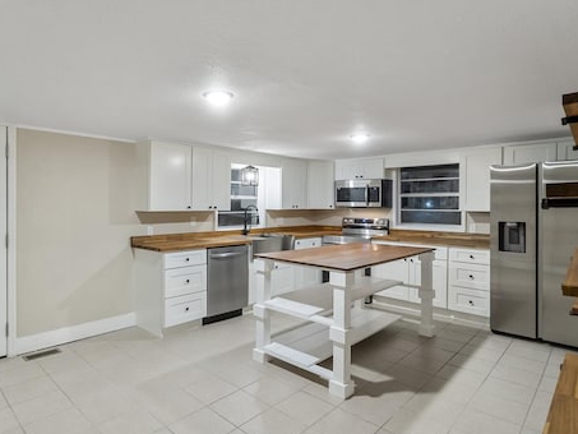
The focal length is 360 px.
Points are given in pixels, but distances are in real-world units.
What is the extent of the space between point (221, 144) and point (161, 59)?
112 inches

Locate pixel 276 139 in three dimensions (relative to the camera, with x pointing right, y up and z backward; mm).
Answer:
(-165, 927, -4319)

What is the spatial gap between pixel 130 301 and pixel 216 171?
196 centimetres

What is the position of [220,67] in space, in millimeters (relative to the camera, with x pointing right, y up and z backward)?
(-388, 836, -1974)

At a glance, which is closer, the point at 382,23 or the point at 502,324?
the point at 382,23

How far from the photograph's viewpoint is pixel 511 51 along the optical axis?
190cm

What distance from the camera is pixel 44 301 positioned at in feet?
11.7

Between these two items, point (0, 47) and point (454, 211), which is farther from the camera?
point (454, 211)

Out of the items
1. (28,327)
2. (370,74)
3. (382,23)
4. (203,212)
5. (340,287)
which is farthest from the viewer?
(203,212)

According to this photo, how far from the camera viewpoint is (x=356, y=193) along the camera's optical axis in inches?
233

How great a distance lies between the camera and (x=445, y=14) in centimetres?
151

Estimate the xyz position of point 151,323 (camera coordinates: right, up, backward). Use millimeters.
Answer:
(-1572, -1202, -4058)

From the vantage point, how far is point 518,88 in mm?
2514

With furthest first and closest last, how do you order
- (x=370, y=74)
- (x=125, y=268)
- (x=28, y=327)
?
(x=125, y=268) > (x=28, y=327) > (x=370, y=74)

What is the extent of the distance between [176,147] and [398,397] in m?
3.45

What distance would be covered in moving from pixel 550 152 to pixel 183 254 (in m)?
4.33

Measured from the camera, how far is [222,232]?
5268 millimetres

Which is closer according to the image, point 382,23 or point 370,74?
point 382,23

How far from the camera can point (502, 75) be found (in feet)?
7.39

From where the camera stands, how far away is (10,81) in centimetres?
209

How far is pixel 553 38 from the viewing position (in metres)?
1.77

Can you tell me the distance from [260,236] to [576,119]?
430 cm

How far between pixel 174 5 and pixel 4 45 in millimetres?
947
